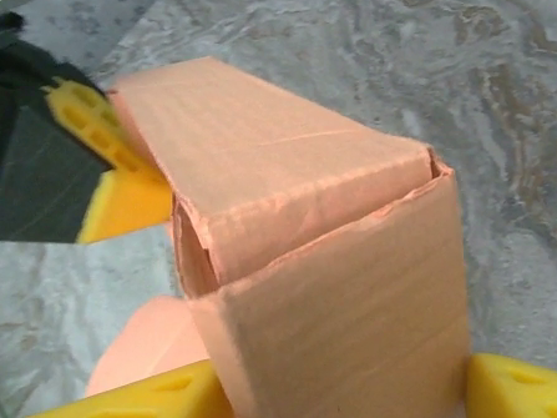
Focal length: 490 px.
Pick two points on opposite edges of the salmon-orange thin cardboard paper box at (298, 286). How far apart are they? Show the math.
Actual size ≈ 4.4 cm
Opposite edges: (196, 324), (459, 227)
Size in pixels = √((459 - 196)² + (324 - 227)²) = 280 px
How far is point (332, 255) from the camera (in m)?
0.07
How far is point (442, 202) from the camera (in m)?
0.08
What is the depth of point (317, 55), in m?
0.52
